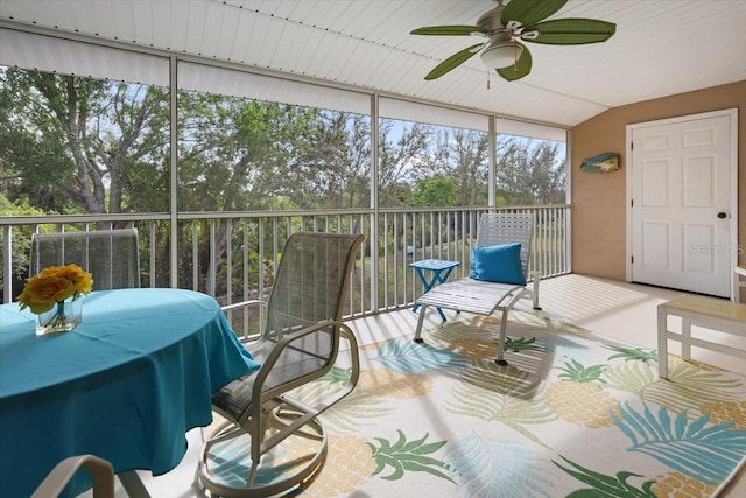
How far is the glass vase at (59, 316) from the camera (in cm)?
134.6
